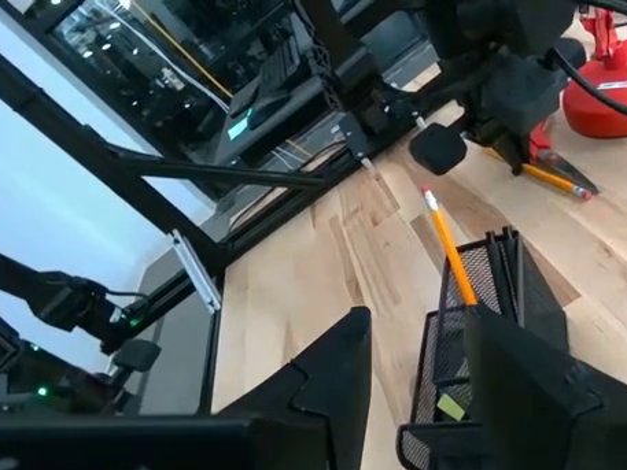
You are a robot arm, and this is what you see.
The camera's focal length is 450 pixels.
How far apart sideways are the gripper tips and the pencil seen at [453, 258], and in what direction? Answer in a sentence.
The lateral move that lines the hand up with the pencil seen at [453, 258] is 3.8 centimeters to the right.

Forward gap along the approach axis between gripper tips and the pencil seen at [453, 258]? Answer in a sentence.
In the pointing direction, the distance still to close between the jaws and the pencil seen at [453, 258] is 18.8 centimeters.

